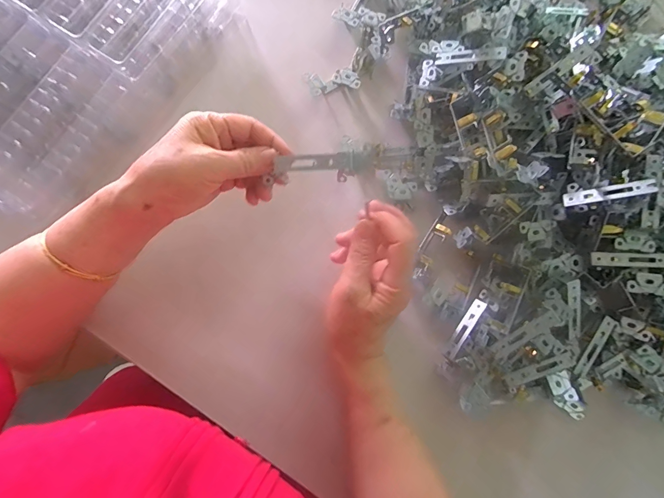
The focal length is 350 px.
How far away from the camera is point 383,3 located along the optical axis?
45.6 cm

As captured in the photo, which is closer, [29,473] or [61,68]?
[29,473]

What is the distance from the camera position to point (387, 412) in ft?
1.026

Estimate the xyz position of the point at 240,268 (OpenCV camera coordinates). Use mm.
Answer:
(-103, 22, 393)

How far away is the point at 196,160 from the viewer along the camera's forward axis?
27.9 centimetres

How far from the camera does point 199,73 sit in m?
0.433

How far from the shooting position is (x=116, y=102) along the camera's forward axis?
364 mm

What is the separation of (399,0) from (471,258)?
13.13 inches

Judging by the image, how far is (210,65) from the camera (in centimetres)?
43.8

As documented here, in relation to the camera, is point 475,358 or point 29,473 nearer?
point 29,473

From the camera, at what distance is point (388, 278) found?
306 mm

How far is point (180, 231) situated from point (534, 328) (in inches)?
14.53

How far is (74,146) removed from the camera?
351 mm

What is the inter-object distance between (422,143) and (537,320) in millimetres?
219

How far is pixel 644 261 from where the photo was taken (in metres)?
0.339

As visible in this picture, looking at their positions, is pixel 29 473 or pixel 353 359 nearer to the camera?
pixel 29 473

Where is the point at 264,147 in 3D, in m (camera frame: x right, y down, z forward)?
(-0.061, -0.092, 0.317)

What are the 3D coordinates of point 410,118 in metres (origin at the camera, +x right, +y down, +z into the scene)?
(0.089, -0.149, 0.399)

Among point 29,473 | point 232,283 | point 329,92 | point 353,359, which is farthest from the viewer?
point 329,92

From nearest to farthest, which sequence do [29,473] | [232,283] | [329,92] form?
1. [29,473]
2. [232,283]
3. [329,92]

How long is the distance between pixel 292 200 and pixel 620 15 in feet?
1.558

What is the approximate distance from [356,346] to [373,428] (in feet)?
0.247

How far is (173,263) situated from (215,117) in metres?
0.165
